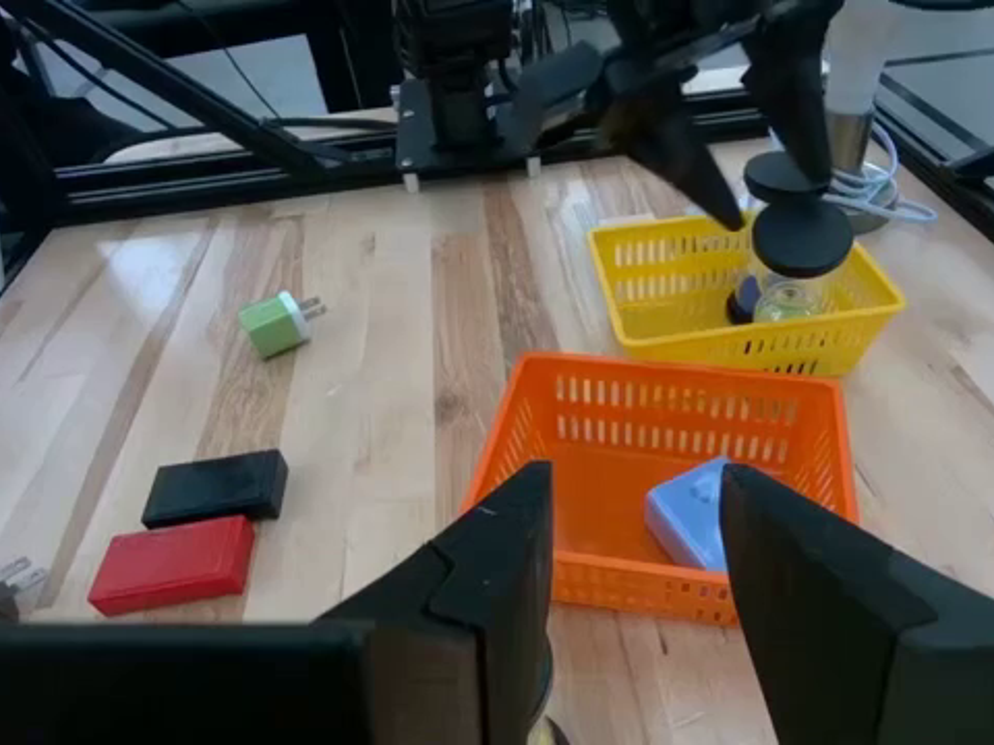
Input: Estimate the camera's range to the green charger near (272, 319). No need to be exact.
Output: 42 cm.
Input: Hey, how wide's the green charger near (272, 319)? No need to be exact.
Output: 3 cm.
